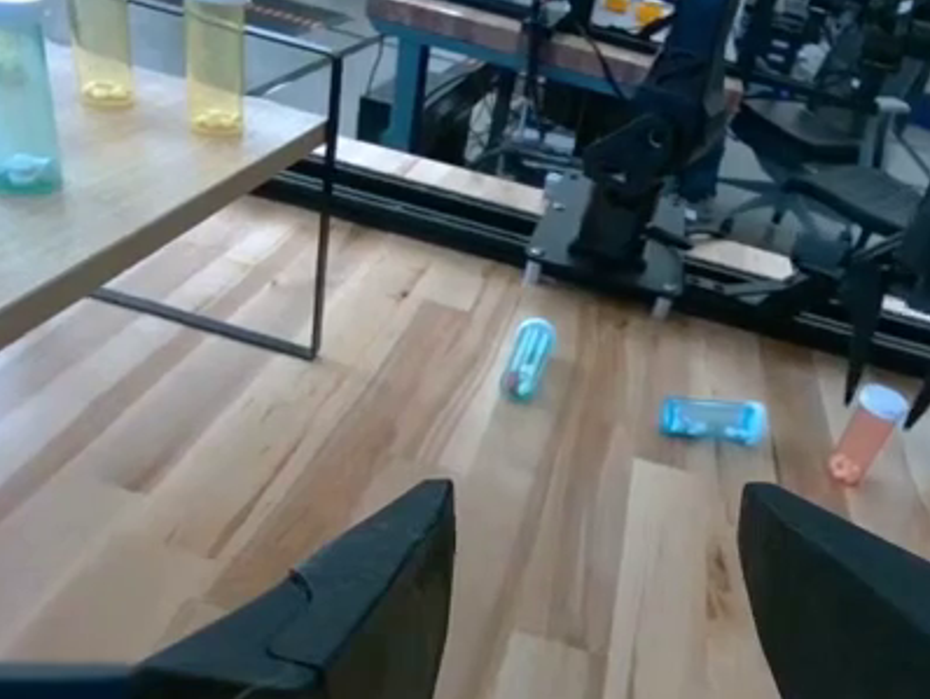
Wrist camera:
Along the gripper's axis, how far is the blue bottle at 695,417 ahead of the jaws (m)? approx. 0.340 m
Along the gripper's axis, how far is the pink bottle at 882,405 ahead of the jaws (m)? approx. 0.312 m
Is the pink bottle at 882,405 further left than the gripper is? no
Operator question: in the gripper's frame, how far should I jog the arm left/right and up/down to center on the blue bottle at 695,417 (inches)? right 3.3 in, down 4.8 in
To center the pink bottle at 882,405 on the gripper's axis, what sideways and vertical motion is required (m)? right 0.185 m, down 0.104 m
